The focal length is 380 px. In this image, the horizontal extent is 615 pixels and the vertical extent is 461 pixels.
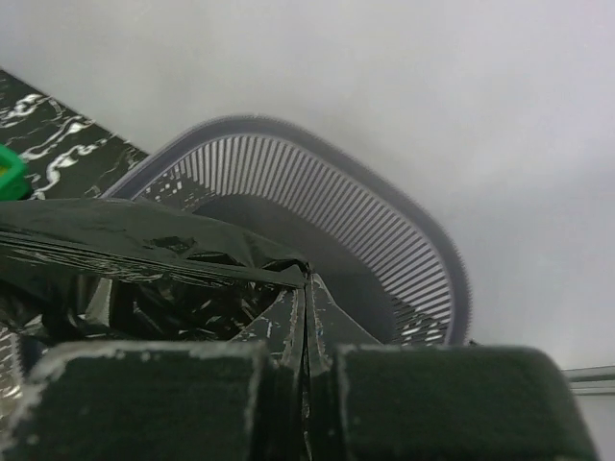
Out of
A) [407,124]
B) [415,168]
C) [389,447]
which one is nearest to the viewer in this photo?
[389,447]

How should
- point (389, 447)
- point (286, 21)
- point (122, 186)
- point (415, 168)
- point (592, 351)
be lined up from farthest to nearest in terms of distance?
point (592, 351)
point (415, 168)
point (286, 21)
point (122, 186)
point (389, 447)

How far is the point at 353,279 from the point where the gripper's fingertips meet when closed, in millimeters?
247

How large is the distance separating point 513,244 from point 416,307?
14.5 centimetres

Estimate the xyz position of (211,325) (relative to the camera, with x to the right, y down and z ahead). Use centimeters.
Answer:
(-4.4, 4.0, 16.8)

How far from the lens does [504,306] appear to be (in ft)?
1.60

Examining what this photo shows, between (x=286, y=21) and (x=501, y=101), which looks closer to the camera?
(x=501, y=101)

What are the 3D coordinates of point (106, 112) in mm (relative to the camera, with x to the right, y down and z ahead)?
(-299, -178, 544)

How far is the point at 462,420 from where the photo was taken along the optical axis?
3.0 cm

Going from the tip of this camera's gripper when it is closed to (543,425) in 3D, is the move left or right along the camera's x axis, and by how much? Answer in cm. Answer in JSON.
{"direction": "right", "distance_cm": 2.1}

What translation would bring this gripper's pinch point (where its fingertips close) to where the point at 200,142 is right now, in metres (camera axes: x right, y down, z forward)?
(-0.080, -0.087, 0.128)

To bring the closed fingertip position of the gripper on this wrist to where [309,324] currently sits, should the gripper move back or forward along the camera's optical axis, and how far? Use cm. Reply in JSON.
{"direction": "back", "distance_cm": 5.6}

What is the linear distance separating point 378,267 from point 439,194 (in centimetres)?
10.0

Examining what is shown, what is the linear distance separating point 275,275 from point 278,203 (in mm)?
242

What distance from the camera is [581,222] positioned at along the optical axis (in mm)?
329

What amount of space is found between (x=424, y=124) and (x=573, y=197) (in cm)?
13.9

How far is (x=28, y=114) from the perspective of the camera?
55.1cm

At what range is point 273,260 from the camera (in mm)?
141

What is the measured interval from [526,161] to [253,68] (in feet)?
0.85

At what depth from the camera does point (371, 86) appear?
318 millimetres

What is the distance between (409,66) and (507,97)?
0.07 meters

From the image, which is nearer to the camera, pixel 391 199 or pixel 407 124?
pixel 391 199

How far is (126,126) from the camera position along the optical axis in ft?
1.80

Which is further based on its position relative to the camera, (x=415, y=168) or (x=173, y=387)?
(x=415, y=168)

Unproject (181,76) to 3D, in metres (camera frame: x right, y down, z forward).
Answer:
(-0.144, -0.175, 0.413)

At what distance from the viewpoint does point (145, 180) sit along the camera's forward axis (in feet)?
0.83

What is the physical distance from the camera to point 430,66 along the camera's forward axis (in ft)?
0.92
